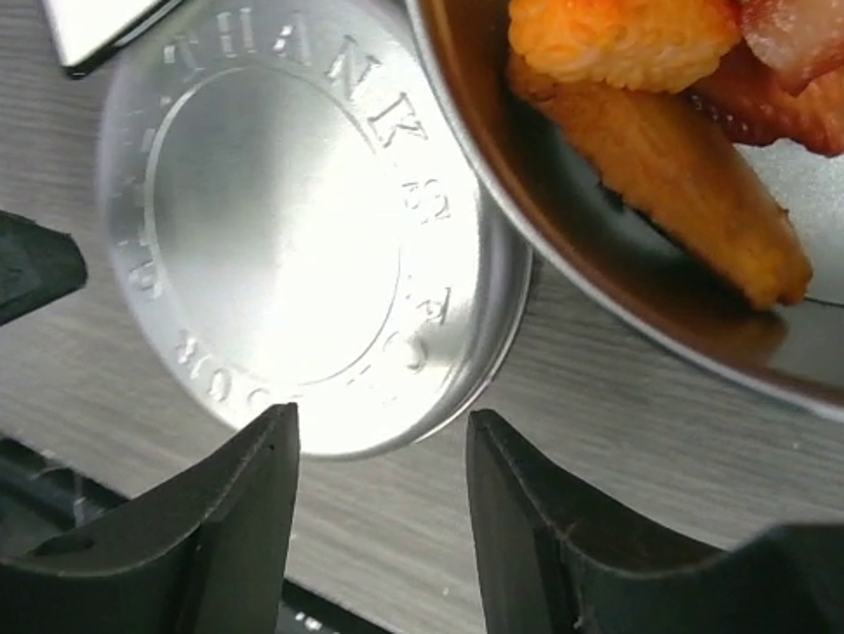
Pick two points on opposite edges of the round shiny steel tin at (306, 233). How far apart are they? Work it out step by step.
Physical span ≈ 12.2 cm
Edges: (190, 0), (410, 441)
Apparent span = √((410 − 190)² + (441 − 0)²) = 493 px
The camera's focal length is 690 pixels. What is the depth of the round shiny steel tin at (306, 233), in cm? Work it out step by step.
Distance = focal length × physical span ÷ apparent span = 690 × 12.2 ÷ 493 = 17.1 cm
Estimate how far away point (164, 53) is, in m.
0.17
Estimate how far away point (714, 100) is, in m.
0.11
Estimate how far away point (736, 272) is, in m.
0.11
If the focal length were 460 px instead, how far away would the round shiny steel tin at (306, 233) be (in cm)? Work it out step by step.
Distance = focal length × physical span ÷ apparent span = 460 × 12.2 ÷ 493 = 11.4 cm
